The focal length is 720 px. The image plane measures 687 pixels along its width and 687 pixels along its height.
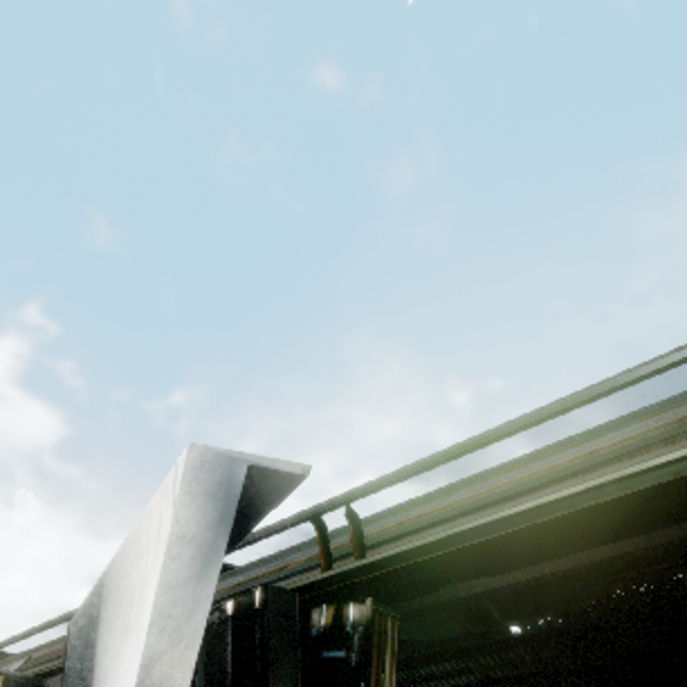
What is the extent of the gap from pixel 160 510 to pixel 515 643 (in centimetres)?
634

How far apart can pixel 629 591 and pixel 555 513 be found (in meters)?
5.29

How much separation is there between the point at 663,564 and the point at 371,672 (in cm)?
494

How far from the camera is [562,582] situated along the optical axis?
6.66m

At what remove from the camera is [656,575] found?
249 inches

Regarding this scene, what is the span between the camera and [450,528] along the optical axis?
205cm

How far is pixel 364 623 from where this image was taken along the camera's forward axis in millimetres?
2217

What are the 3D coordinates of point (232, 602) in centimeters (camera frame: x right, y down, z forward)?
(-38, 91, 236)

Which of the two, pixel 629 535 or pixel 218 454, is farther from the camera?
pixel 629 535

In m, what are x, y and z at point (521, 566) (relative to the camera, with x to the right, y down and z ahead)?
(1.55, 2.03, 6.45)

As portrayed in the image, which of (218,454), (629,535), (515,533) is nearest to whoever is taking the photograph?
(218,454)

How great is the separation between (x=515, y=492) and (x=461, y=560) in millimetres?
3858

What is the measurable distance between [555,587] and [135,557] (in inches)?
227

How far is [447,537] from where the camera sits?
6.74 ft

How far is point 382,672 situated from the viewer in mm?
2166

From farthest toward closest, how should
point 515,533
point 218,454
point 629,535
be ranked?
point 629,535, point 515,533, point 218,454

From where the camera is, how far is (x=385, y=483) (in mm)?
3560

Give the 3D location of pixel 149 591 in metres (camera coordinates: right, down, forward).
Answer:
(-0.46, 0.59, 1.57)

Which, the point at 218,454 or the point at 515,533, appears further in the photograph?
the point at 515,533

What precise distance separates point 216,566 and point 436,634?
6452 millimetres

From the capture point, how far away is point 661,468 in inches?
70.9

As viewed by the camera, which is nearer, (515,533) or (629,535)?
(515,533)

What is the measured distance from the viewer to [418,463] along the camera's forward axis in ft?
11.4
